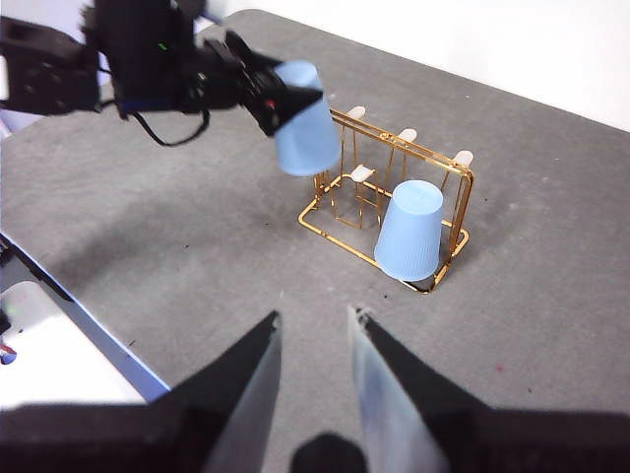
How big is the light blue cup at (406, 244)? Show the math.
Real size ≈ 12.3 cm
Opposite edges: (404, 280), (412, 181)
Apparent size = sqrt((412 - 404)^2 + (280 - 181)^2) = 99 px
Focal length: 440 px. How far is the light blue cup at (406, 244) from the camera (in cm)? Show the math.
Distance = focal length * real size / apparent size = 440 * 12.3 / 99 = 54.7 cm
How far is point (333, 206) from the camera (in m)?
0.678
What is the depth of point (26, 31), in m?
0.337
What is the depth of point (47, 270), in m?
0.629
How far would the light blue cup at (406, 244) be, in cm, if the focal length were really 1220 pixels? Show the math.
Distance = focal length * real size / apparent size = 1220 * 12.3 / 99 = 151.6 cm
